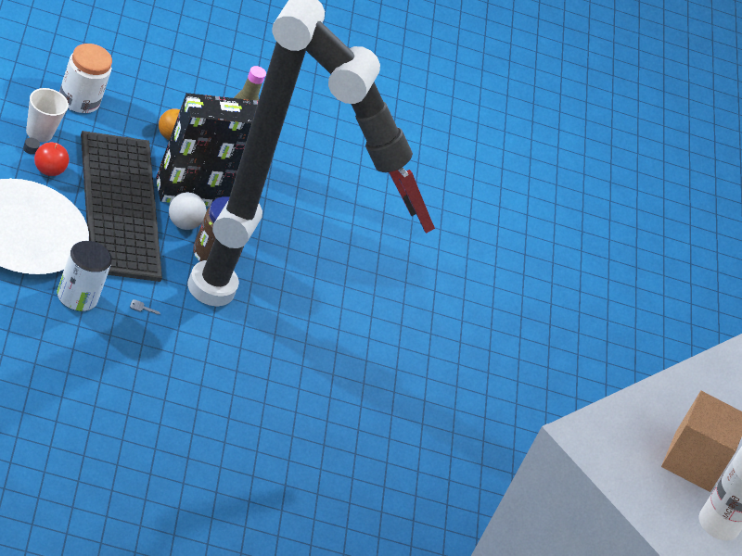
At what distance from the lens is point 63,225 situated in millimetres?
4719

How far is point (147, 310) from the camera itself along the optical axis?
182.96 inches

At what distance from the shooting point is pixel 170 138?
15.826ft

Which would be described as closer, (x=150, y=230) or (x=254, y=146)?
(x=254, y=146)

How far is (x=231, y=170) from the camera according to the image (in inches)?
190.04

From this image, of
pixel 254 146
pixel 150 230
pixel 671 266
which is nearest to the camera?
pixel 254 146

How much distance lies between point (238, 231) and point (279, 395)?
0.298m

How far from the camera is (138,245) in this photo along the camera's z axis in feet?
15.524

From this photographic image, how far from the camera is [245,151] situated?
4.493m

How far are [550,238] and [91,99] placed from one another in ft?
3.071

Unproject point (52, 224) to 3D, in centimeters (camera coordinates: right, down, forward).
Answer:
(-57.3, -9.6, 471.8)

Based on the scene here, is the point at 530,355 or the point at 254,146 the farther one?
the point at 530,355

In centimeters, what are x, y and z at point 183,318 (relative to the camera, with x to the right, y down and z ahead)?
(-33.4, 7.2, 466.3)

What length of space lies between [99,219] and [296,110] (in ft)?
1.900

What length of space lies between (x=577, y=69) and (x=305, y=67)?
63.2cm

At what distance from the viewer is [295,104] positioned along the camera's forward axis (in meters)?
5.168

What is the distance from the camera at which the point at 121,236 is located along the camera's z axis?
473.2cm

